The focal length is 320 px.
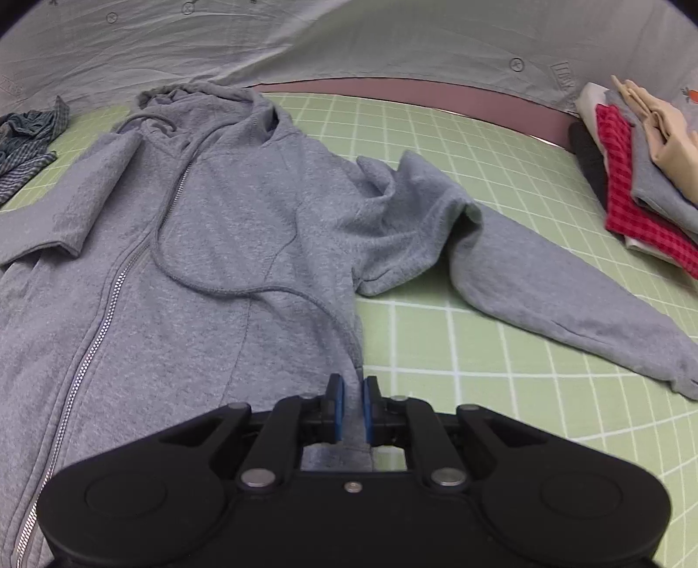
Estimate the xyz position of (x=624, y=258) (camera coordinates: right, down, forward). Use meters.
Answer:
(0.319, -0.053, 0.290)

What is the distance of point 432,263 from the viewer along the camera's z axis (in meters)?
0.199

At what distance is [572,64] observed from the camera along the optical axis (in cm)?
35.6

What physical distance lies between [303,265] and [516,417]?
6.09 inches

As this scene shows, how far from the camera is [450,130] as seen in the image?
0.402 meters

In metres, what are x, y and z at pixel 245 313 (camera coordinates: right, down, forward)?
(-0.060, 0.006, 0.170)

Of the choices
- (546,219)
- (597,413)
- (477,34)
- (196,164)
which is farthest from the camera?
(477,34)

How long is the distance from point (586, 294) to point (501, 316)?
107 mm

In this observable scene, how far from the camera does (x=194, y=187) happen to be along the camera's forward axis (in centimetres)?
23.4

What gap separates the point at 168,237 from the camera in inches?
7.84

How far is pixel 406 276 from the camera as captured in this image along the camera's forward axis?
20.6cm

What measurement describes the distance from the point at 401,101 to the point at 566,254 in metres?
0.357

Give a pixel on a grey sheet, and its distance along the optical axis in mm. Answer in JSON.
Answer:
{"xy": [349, 39], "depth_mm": 386}

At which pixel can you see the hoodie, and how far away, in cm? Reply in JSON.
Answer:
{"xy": [217, 244], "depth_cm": 19.7}

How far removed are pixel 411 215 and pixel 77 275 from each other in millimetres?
241

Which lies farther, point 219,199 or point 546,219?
point 546,219

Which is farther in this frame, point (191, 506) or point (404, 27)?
point (404, 27)

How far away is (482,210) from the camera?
0.902 ft

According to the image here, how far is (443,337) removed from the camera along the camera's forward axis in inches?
7.74
